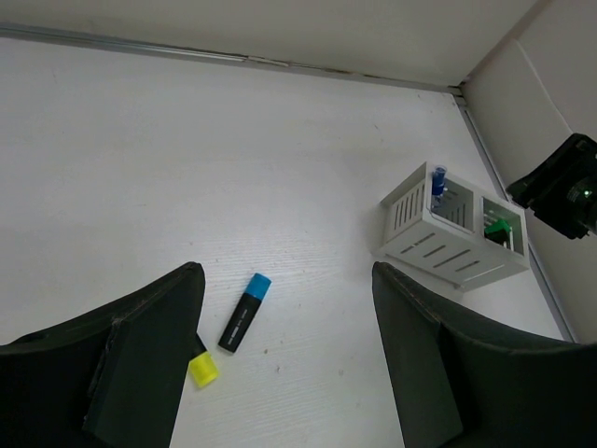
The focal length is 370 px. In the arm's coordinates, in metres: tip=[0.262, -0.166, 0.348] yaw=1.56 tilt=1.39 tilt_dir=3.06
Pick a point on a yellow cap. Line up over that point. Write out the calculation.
Yellow cap: at (203, 371)
Going straight down, the gripper lands at: (194, 368)
Error right in the image ~ 0.010 m
Error up in the image ~ -0.004 m
Image right, in the arm's axes = (cos(yaw), sin(yaw)) = (cos(1.56), sin(1.56)) = (0.011, 1.000)
Image up, in the arm's axes = (-sin(yaw), cos(yaw)) = (-1.000, 0.011)
Move = error right * image right + error up * image up = 0.010 * (0.011, 1.000) + (-0.004) * (-1.000, 0.011) = (0.004, 0.010) m
Target = tip + move = (0.262, -0.166) + (0.004, 0.010) = (0.266, -0.156) m
Distance to move = sqrt(0.004**2 + 0.010**2) = 0.011 m
Lined up before the move (within 0.02 m)? 0.011 < 0.02, so yes
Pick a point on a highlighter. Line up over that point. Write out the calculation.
Highlighter: at (249, 302)
Going straight down, the gripper lands at: (194, 368)
Error right in the image ~ 0.057 m
Error up in the image ~ 0.081 m
Image right, in the arm's axes = (cos(yaw), sin(yaw)) = (cos(1.56), sin(1.56)) = (0.011, 1.000)
Image up, in the arm's axes = (-sin(yaw), cos(yaw)) = (-1.000, 0.011)
Move = error right * image right + error up * image up = 0.057 * (0.011, 1.000) + 0.081 * (-1.000, 0.011) = (-0.080, 0.058) m
Target = tip + move = (0.262, -0.166) + (-0.080, 0.058) = (0.182, -0.108) m
Distance to move = sqrt((-0.080)**2 + 0.058**2) = 0.099 m
Lined up before the move (within 0.02 m)? 0.099 >= 0.02, so no
